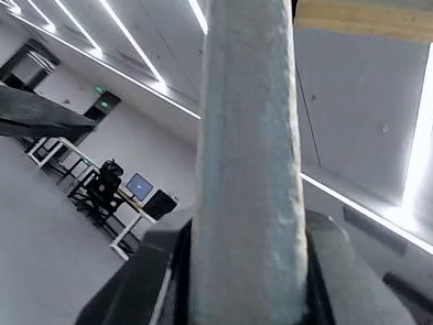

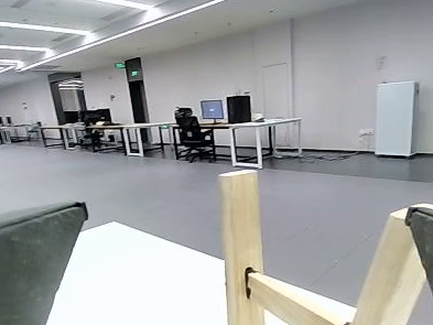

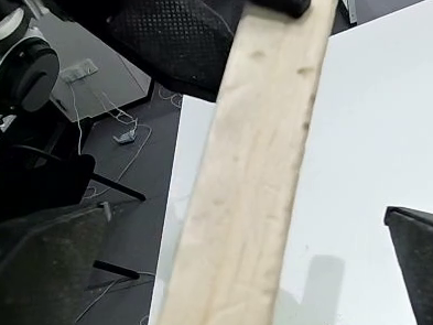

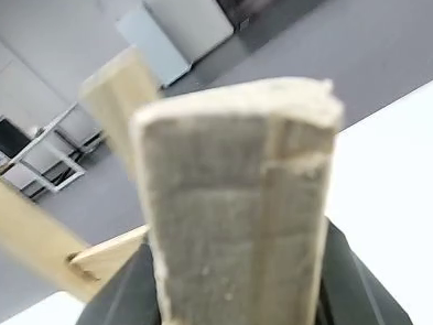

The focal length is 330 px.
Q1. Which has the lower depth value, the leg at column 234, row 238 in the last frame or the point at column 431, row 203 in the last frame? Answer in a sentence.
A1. Between the leg at column 234, row 238 in the last frame and the point at column 431, row 203 in the last frame, the one closer to the camera is the leg at column 234, row 238 in the last frame.

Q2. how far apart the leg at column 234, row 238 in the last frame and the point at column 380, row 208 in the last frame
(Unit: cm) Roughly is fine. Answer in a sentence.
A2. The leg at column 234, row 238 in the last frame and the point at column 380, row 208 in the last frame sit about 29 cm from each other.

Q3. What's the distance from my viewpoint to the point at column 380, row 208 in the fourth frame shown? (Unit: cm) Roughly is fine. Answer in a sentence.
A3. The z-distance from the camera to the point at column 380, row 208 in the fourth frame shown is 30 cm.

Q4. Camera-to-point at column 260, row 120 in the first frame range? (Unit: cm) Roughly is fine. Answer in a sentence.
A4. The z-distance from the camera to the point at column 260, row 120 in the first frame is 7 cm.

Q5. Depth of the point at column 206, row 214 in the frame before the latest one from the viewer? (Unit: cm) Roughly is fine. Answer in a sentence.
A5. The depth at the point at column 206, row 214 in the frame before the latest one is 8 cm.

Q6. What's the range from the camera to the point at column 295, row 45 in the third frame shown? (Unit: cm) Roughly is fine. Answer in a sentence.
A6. The point at column 295, row 45 in the third frame shown lies at roughly 9 cm from the camera.

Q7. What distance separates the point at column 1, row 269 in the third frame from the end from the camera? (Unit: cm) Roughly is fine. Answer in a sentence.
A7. Relative to the camera, the point at column 1, row 269 in the third frame from the end sits at a depth of 7 cm.

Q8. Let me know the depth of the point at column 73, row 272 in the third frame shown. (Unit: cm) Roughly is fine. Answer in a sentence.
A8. The z-distance from the camera to the point at column 73, row 272 in the third frame shown is 8 cm.

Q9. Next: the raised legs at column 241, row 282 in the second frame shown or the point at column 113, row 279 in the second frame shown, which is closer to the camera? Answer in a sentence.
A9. In the comparison between the raised legs at column 241, row 282 in the second frame shown and the point at column 113, row 279 in the second frame shown, the closer to the camera is the raised legs at column 241, row 282 in the second frame shown.

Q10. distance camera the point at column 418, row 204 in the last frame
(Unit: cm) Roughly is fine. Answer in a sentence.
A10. Along the camera's viewing axis, the point at column 418, row 204 in the last frame is 27 cm out.

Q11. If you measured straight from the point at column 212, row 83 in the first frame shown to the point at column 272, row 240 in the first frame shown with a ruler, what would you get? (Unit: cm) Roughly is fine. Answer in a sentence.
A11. The distance from the point at column 212, row 83 in the first frame shown to the point at column 272, row 240 in the first frame shown is 4 cm.

